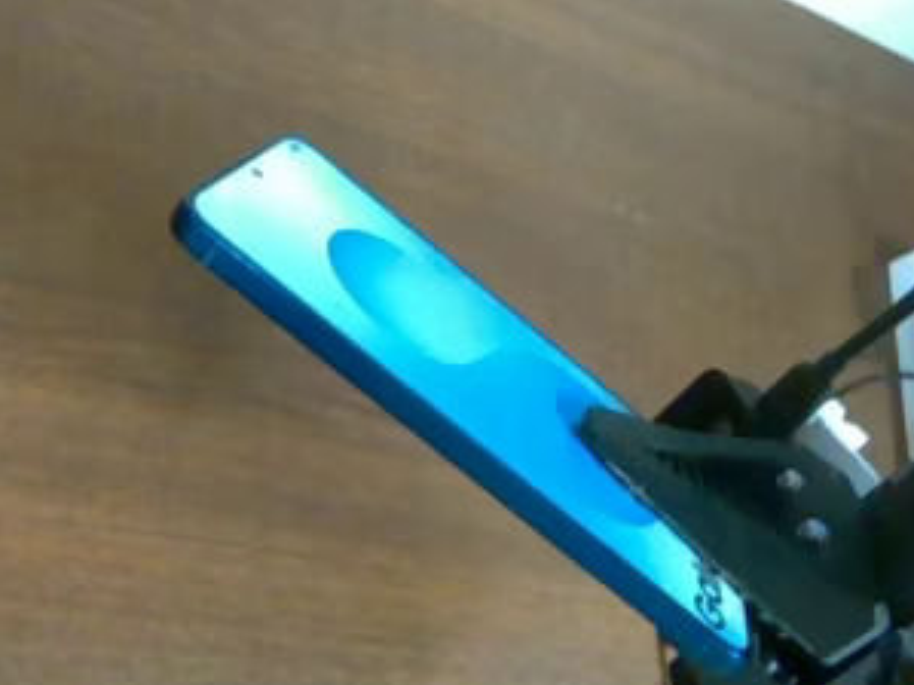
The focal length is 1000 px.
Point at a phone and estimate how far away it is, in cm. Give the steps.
Pixel: (282, 224)
Opposite edges: (222, 176), (726, 583)
Apparent size = √((726 - 222)² + (583 - 176)²) = 648 px
Actual size ≈ 15.4 cm
Distance from the camera = focal length × actual size / apparent size = 1000 × 15.4 / 648 = 23.8 cm
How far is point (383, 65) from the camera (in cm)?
55.4
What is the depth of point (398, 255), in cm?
24.7
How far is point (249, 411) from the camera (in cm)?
44.8
